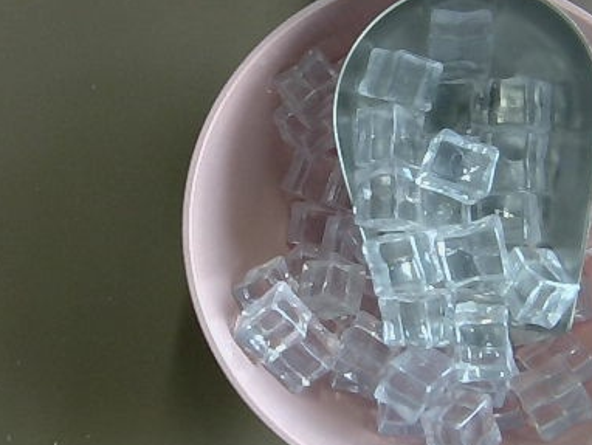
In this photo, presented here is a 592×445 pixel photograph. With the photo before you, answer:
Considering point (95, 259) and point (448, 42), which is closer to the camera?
point (448, 42)

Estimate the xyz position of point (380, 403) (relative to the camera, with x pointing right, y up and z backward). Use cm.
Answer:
(3.6, -7.6, -30.4)

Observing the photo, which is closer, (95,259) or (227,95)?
(227,95)

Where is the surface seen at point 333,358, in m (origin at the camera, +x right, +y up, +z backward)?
(0.016, -0.058, -0.304)

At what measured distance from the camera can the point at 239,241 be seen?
318 millimetres

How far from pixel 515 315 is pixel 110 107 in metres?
0.222

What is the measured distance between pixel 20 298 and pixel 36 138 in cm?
8.1

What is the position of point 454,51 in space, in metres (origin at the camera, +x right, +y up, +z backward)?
(0.062, 0.067, -0.281)

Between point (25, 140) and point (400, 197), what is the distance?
0.661ft

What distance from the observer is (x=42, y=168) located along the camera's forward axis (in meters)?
0.363

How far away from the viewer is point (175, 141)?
1.203ft

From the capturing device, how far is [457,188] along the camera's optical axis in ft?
0.907

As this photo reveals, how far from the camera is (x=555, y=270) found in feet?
0.905

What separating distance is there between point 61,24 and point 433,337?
24.7 cm

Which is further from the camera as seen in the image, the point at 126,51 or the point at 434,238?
the point at 126,51

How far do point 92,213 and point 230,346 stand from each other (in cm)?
12.7

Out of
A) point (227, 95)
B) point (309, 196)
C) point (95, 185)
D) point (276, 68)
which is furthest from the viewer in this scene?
point (95, 185)

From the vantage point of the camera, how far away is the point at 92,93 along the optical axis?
0.368 metres

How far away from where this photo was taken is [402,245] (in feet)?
0.908

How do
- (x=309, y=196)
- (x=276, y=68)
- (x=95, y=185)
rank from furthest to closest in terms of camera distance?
(x=95, y=185), (x=309, y=196), (x=276, y=68)

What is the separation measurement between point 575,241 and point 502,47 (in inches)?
3.13

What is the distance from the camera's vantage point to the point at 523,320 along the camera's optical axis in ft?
0.910

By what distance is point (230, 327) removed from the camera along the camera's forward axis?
0.289 m
